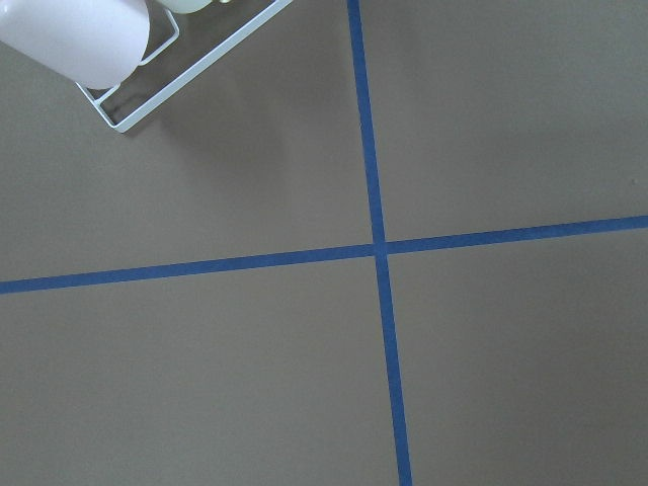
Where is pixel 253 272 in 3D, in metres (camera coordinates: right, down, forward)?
(-0.058, 0.022, 0.384)

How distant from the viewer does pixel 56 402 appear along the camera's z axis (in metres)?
0.387

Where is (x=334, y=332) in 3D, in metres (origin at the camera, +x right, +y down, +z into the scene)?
(0.008, 0.070, 0.378)

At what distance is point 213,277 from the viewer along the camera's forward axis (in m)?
0.386

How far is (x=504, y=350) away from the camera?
370 millimetres

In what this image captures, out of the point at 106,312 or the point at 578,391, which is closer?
the point at 578,391

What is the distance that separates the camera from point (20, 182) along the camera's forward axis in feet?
1.311

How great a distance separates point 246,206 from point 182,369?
0.467 feet

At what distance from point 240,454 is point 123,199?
22.9 cm

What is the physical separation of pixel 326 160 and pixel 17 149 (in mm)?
265

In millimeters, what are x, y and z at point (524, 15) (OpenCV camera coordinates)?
(165, -189, 386)

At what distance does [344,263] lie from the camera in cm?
38.1

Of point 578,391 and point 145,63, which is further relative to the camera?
point 145,63

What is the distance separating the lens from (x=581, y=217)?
1.223ft

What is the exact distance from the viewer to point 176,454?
37.9 cm

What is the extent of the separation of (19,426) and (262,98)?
1.110 ft

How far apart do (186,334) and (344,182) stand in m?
0.179

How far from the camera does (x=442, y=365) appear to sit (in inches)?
14.63

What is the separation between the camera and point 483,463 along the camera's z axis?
0.365m

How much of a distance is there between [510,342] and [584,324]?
0.194 feet
